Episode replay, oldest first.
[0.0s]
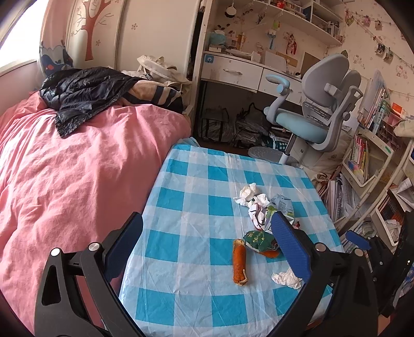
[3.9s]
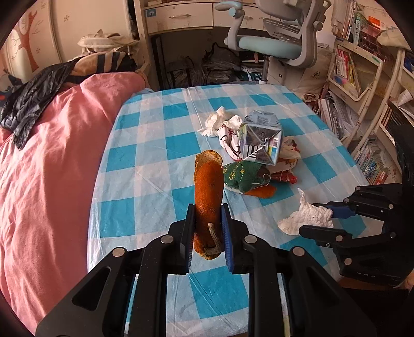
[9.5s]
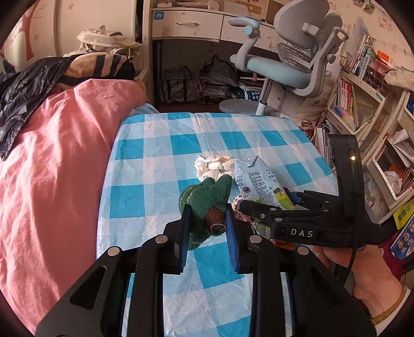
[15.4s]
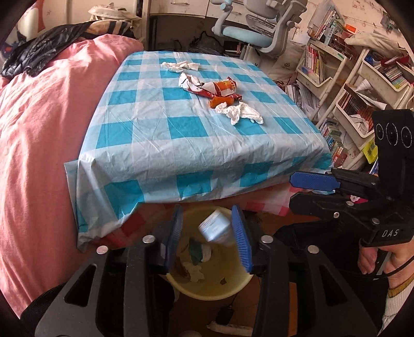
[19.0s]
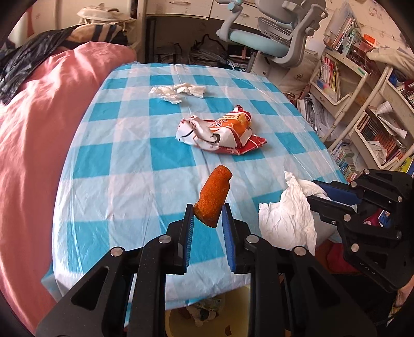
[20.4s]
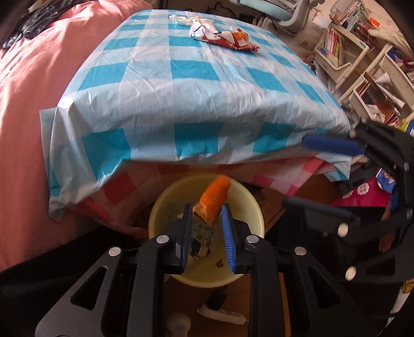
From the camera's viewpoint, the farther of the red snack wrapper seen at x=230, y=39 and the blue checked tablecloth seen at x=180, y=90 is the red snack wrapper.
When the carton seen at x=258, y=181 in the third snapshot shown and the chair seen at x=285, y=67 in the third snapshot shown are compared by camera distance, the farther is the chair.
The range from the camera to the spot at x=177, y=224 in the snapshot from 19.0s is 9.6 centimetres.
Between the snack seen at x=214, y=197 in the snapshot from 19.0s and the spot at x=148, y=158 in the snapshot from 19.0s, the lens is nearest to the snack seen at x=214, y=197 in the snapshot from 19.0s.
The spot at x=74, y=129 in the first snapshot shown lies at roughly 36.3 centimetres from the camera.
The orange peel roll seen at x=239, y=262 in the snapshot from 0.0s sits 23.2 centimetres from the camera.
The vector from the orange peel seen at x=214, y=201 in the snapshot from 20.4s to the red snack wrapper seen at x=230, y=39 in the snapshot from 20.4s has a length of 26.7 centimetres.
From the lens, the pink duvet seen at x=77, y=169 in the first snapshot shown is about 27.1 centimetres away.
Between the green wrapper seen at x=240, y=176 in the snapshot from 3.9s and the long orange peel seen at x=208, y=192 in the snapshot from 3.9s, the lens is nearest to the long orange peel.
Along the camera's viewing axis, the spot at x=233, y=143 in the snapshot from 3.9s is 22.0 centimetres out.
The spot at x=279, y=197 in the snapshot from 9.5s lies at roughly 19.2 centimetres from the camera.
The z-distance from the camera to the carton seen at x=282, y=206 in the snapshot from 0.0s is 31.5 centimetres.
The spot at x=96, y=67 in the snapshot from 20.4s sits 14.1 centimetres from the camera.
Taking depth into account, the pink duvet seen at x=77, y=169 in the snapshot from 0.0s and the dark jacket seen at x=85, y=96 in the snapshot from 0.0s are 43.7 centimetres apart.
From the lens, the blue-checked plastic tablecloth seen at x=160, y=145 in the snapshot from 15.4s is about 20.6 centimetres away.
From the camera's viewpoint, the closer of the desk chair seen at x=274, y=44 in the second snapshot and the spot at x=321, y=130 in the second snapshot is the spot at x=321, y=130 in the second snapshot.
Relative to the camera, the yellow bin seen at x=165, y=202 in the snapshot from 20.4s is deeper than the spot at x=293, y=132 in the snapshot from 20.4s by 7.4 centimetres.
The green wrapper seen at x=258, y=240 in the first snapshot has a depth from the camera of 25.0 centimetres.
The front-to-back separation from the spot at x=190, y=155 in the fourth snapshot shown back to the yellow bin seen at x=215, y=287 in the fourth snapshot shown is 10.9 centimetres.
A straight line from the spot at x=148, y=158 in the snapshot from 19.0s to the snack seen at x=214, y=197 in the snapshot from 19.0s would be 11.3 centimetres long.
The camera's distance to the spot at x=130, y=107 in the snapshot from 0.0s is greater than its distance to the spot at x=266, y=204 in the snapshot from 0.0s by 18.4 centimetres.
